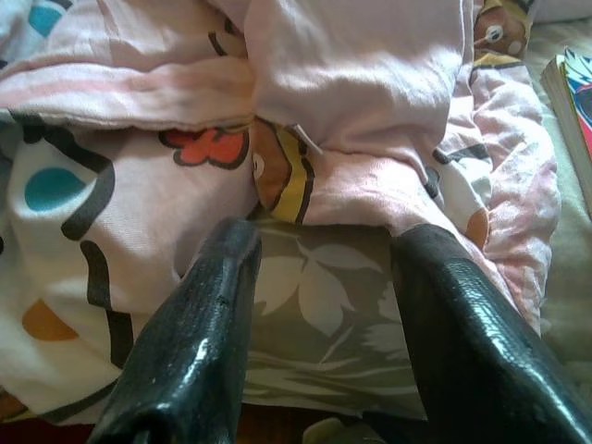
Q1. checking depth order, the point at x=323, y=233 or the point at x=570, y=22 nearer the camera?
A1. the point at x=323, y=233

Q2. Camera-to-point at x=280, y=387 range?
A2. 11.8 inches

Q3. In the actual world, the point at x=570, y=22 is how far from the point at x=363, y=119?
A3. 11.6 inches

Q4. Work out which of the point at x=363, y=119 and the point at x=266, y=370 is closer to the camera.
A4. the point at x=363, y=119

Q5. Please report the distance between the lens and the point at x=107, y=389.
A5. 7.4 inches

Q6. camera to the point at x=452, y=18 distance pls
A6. 8.3 inches

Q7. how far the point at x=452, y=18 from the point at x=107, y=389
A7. 10.8 inches

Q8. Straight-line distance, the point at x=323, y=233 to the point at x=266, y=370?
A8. 5.1 inches

